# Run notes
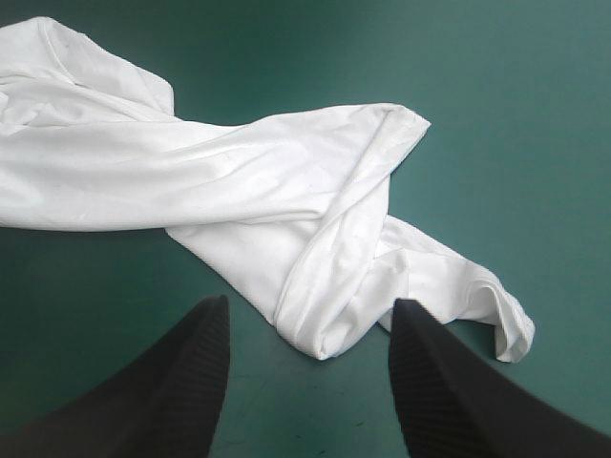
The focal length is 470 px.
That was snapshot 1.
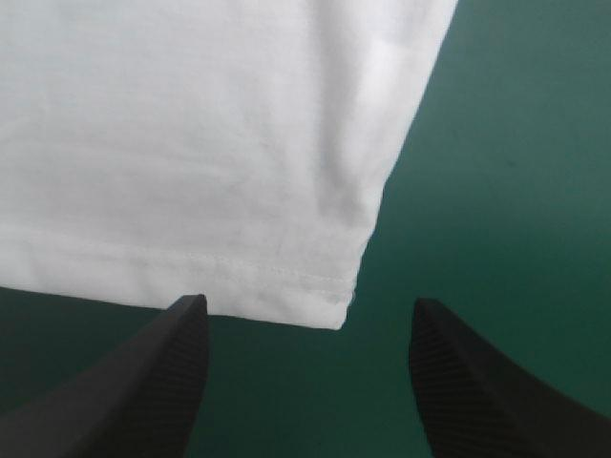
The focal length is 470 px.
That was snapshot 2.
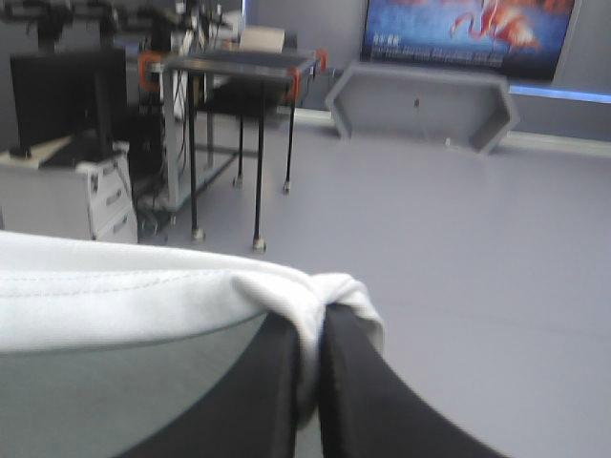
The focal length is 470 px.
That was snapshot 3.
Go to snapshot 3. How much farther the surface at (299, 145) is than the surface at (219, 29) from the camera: 51 inches.
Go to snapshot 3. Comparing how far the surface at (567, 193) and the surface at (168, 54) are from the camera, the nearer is the surface at (168, 54).
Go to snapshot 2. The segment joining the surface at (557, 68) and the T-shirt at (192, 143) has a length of 5 inches.
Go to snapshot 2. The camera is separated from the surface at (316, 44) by 6 inches.
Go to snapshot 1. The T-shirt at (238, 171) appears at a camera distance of 16 inches.
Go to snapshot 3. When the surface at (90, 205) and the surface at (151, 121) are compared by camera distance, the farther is the surface at (151, 121).
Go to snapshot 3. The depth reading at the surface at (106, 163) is 79 inches.
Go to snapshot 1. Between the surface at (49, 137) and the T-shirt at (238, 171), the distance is 6 inches.
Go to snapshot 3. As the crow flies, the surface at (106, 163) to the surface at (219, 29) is 59 inches.
